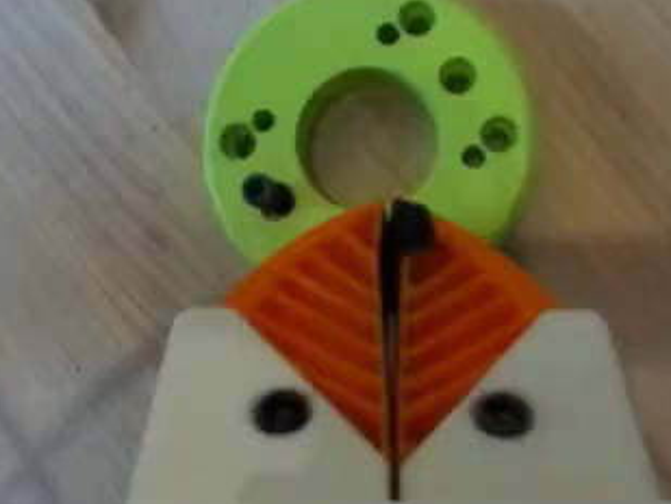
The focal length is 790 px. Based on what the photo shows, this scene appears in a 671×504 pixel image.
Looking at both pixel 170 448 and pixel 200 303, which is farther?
pixel 200 303

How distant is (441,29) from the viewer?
0.221 metres

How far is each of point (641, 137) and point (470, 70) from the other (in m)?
0.057

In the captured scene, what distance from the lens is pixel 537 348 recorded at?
16.5 centimetres

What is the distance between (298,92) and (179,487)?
12.1 cm

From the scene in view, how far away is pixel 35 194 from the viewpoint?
247 millimetres

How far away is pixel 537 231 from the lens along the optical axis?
0.233m

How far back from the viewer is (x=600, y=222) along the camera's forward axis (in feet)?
0.759

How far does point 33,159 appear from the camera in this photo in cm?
24.8

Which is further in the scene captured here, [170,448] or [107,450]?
[107,450]

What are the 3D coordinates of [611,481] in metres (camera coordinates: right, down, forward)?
(0.046, 0.039, 0.133)

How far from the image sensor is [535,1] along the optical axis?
0.241m

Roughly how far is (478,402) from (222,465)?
0.050 m

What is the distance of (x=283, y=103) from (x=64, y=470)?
124 mm

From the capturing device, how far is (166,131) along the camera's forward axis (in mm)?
246

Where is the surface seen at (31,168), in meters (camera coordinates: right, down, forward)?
(-0.093, -0.026, 0.248)

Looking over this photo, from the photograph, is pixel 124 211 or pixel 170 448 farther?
pixel 124 211

